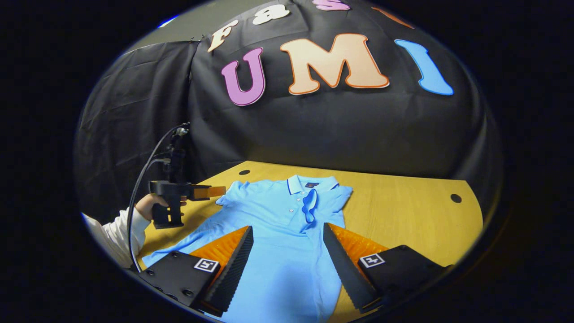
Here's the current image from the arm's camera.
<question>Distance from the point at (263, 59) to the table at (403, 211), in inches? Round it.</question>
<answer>30 in.</answer>
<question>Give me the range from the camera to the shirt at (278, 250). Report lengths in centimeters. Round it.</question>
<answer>23 cm.</answer>
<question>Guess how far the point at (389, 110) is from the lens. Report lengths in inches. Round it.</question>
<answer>13 in.</answer>
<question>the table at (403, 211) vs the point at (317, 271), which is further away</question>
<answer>The table at (403, 211).</answer>
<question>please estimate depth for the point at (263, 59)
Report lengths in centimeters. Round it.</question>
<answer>44 cm.</answer>
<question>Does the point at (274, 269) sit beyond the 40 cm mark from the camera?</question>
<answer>No.</answer>
